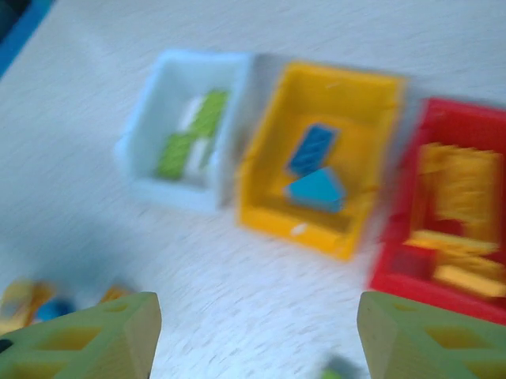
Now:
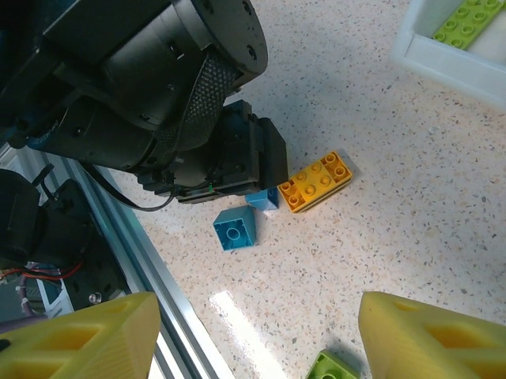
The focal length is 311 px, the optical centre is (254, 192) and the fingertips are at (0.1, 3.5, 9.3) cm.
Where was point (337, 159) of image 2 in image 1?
[117, 288]
